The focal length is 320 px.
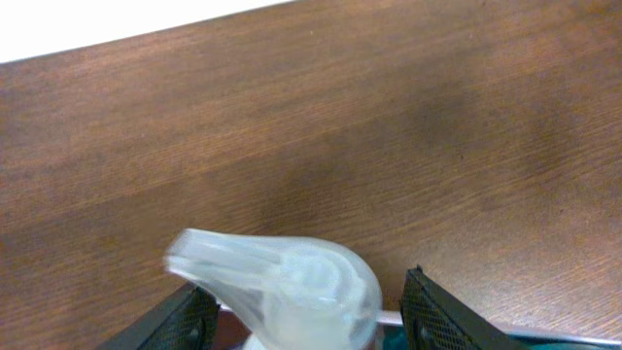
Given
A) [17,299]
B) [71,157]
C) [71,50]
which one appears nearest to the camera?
[17,299]

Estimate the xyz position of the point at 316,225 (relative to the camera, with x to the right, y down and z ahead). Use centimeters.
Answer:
(0.4, 3.6, 23.3)

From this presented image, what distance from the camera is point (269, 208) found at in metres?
0.23

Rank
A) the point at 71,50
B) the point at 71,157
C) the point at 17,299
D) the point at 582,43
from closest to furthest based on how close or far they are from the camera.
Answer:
1. the point at 17,299
2. the point at 71,157
3. the point at 71,50
4. the point at 582,43

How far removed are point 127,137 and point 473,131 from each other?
0.28 metres

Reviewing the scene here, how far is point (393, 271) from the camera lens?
0.23 m

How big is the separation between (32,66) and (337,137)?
26.4 centimetres

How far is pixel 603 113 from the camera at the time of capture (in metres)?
0.29

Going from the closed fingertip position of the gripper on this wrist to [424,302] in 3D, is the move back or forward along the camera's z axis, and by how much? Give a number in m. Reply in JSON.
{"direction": "back", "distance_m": 0.017}

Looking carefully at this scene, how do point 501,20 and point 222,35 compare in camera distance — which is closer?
point 222,35

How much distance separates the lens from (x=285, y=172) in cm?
24.6

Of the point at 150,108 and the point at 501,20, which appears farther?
the point at 501,20

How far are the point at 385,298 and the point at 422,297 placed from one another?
15.1 cm

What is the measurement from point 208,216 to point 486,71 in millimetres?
279

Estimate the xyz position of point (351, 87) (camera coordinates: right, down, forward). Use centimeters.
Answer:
(3.5, -7.8, 27.8)

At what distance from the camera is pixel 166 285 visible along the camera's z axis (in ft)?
0.70

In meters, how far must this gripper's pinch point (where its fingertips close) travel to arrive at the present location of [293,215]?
0.14

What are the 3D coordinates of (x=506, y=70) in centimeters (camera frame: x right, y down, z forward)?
(18.5, -10.0, 29.6)

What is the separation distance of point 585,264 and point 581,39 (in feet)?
0.76

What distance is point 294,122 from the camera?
26.2 centimetres

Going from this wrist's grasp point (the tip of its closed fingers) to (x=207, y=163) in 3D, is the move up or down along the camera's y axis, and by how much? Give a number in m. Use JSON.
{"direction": "up", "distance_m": 0.043}

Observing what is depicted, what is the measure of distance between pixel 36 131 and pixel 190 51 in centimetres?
13.6

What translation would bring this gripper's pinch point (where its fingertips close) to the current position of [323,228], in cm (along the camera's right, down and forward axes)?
(1.0, 0.5, 13.7)

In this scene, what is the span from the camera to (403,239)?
0.766 ft

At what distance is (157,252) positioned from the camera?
8.62 inches

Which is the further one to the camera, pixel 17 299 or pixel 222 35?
pixel 222 35

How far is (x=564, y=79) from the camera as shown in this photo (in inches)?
11.69
